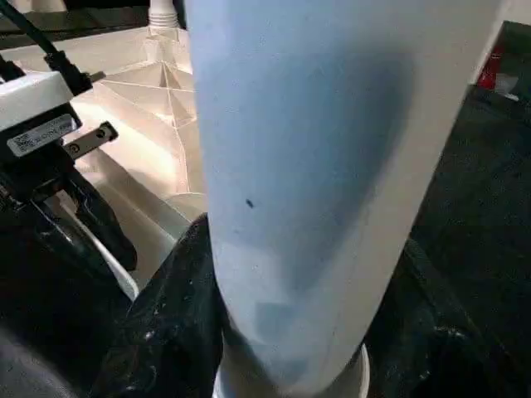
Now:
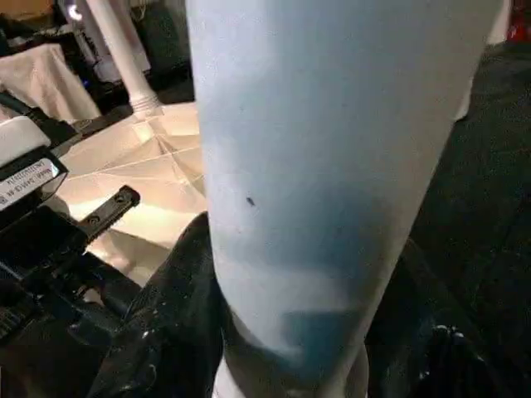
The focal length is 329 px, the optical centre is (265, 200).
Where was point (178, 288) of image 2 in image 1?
on the gripper
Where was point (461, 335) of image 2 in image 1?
on the gripper
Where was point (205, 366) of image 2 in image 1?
on the gripper
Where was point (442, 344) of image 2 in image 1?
on the gripper
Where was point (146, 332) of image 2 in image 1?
on the gripper
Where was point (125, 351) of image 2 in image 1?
on the gripper
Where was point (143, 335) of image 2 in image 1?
on the gripper
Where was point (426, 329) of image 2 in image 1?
on the gripper
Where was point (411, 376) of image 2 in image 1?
on the gripper
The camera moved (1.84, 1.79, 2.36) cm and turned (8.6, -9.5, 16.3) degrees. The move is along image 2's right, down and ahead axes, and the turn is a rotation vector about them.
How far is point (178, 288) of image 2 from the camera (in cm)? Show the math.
Match in image 1: it moves with the camera, so can't triangulate
Depth by eye ≈ 6.7 cm
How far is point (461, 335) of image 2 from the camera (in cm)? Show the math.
Match in image 1: it moves with the camera, so can't triangulate
Depth by eye ≈ 5.9 cm
